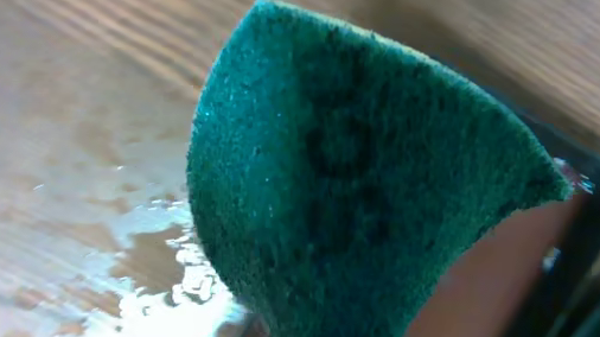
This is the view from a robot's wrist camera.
How far back from the lens is the spot at pixel (586, 138) (inches)?
Maybe 10.5 inches.
What depth does the camera see the spot at pixel (298, 120) at (inches)?
Estimated at 2.5 inches.
Measure the straight-line distance from the spot at pixel (586, 138) to the spot at pixel (30, 35). Use inches.
Around 15.3 inches.
